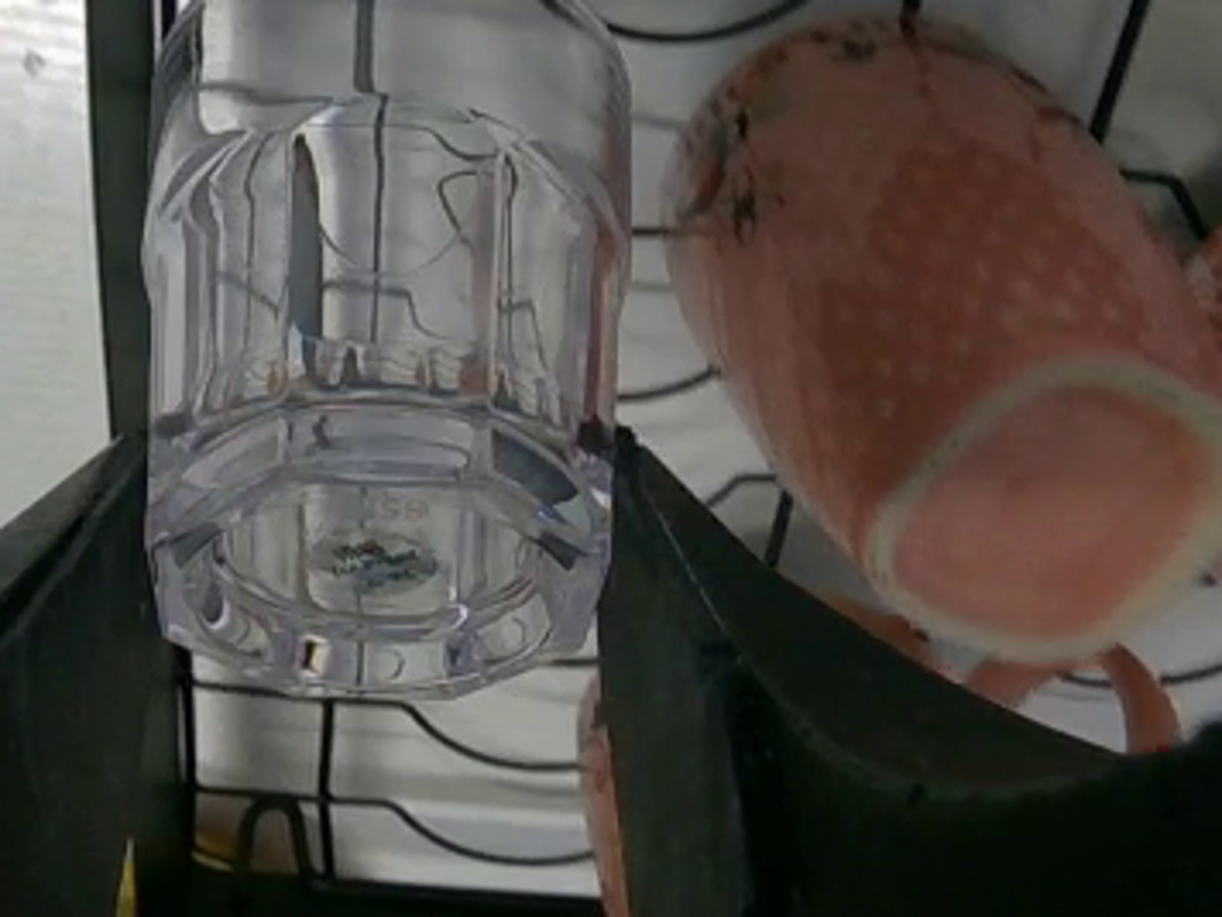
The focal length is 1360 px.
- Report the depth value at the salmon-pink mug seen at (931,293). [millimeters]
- Roughly 162 mm.
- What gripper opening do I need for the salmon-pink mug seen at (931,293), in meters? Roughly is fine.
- Roughly 0.06 m.
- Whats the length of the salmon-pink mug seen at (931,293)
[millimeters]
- Roughly 100 mm.
